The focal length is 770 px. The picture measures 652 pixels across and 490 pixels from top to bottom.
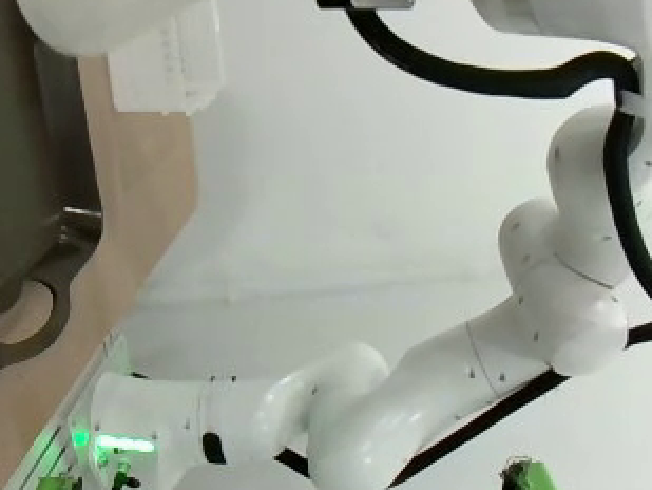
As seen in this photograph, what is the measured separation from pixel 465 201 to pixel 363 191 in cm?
23.5

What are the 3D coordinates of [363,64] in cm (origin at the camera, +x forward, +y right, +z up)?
(165.7, 8.7, 39.8)

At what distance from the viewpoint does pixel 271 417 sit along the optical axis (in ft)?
3.19

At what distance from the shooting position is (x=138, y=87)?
0.72m

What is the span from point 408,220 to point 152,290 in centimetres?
65.1

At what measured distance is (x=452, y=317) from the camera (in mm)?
1841

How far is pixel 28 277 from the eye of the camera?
505mm

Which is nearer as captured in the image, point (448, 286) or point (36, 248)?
point (36, 248)

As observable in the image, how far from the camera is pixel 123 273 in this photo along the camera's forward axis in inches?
28.31

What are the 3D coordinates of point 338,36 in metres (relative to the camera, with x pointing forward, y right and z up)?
(1.641, 0.031, 0.456)

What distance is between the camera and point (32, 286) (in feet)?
1.68

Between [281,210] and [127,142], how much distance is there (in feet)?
3.40

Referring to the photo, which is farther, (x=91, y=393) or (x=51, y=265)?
(x=91, y=393)

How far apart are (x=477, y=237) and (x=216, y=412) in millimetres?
965

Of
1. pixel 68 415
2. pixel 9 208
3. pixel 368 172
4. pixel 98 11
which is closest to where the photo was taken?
pixel 98 11

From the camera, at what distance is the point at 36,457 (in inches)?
31.78

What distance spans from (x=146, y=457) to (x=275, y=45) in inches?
39.70

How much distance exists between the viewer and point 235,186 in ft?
5.83

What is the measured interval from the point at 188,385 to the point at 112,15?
0.70 m

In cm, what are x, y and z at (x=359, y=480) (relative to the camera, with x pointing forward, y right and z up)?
(91.4, 4.4, -29.0)

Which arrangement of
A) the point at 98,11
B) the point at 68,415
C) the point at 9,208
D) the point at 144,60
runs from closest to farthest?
the point at 98,11, the point at 9,208, the point at 144,60, the point at 68,415

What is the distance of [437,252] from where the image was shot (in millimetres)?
1793

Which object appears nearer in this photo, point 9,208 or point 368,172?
point 9,208
